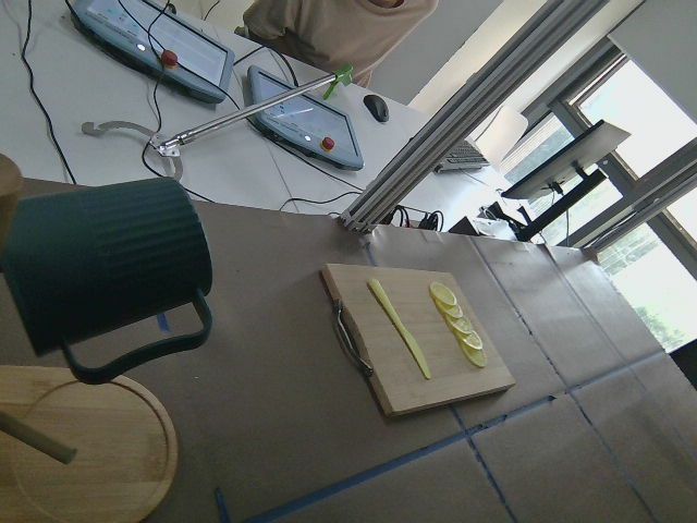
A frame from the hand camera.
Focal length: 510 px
depth at the spot at pixel (258, 110): 104.7 centimetres
the spot at pixel (76, 475) depth: 40.0 centimetres
the spot at pixel (395, 123) vs the spot at pixel (331, 78) nearer: the spot at pixel (331, 78)
farther from lens, the spot at pixel (359, 22) or the spot at pixel (512, 347): the spot at pixel (359, 22)
the spot at pixel (291, 134) camera distance: 110.9 centimetres
